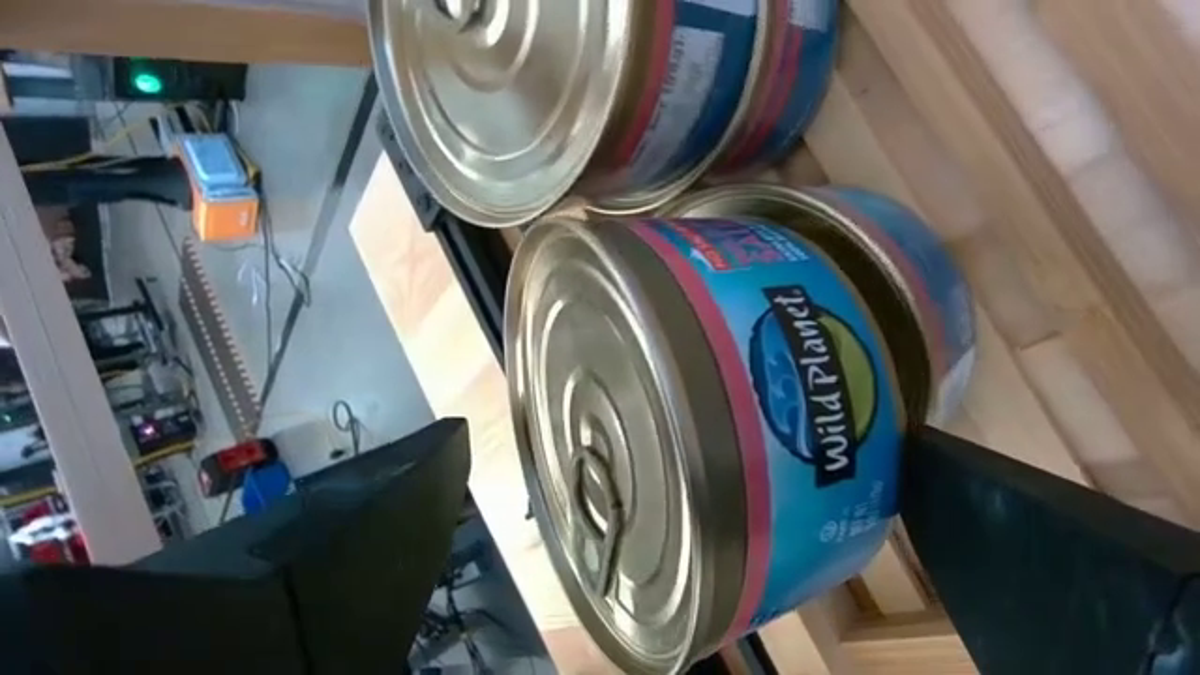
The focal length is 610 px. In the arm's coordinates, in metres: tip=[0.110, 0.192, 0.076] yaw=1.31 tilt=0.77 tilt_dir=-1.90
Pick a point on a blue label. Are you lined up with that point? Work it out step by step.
Blue label: at (807, 353)
Where the gripper would land if lowered straight down: (661, 448)
Offset right in the picture ≈ 0.022 m
Offset up in the picture ≈ 0.020 m
Picture right, in the arm's axes = (cos(yaw), sin(yaw)) = (cos(1.31), sin(1.31)) = (0.258, 0.966)
Picture up, in the arm's axes = (-sin(yaw), cos(yaw)) = (-0.966, 0.258)
Move = offset right × picture right + offset up × picture up = 0.022 × (0.258, 0.966) + 0.020 × (-0.966, 0.258) = (-0.014, 0.026) m
Goal = tip + move = (0.110, 0.192) + (-0.014, 0.026) = (0.096, 0.218) m
Distance to move = √((-0.014)² + 0.026²) = 0.030 m
Lined up (within 0.02 m)? 0.030 ≥ 0.02, so no
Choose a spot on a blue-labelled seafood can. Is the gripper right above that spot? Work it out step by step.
Blue-labelled seafood can: at (552, 96)
Where the gripper would land if lowered straight down: (661, 448)
Offset right in the picture ≈ -0.031 m
Offset up in the picture ≈ 0.061 m
Picture right, in the arm's axes = (cos(yaw), sin(yaw)) = (cos(1.31), sin(1.31)) = (0.258, 0.966)
Picture up, in the arm's axes = (-sin(yaw), cos(yaw)) = (-0.966, 0.258)
Move = offset right × picture right + offset up × picture up = -0.031 × (0.258, 0.966) + 0.061 × (-0.966, 0.258) = (-0.067, -0.014) m
Goal = tip + move = (0.110, 0.192) + (-0.067, -0.014) = (0.043, 0.178) m
Distance to move = √((-0.067)² + (-0.014)²) = 0.068 m
Lined up (within 0.02 m)? 0.068 ≥ 0.02, so no
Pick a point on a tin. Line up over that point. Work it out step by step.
Tin: at (810, 55)
Where the gripper would land if lowered straight down: (661, 448)
Offset right in the picture ≈ -0.010 m, after correcting for the viewing angle (in raw pixels, the point is right of the landing spot)
Offset up in the picture ≈ 0.073 m
Picture right, in the arm's axes = (cos(yaw), sin(yaw)) = (cos(1.31), sin(1.31)) = (0.258, 0.966)
Picture up, in the arm's axes = (-sin(yaw), cos(yaw)) = (-0.966, 0.258)
Move = offset right × picture right + offset up × picture up = -0.010 × (0.258, 0.966) + 0.073 × (-0.966, 0.258) = (-0.073, 0.009) m
Goal = tip + move = (0.110, 0.192) + (-0.073, 0.009) = (0.037, 0.201) m
Distance to move = √((-0.073)² + 0.009²) = 0.074 m
Lined up before moving (within 0.02 m)? 0.074 ≥ 0.02, so no
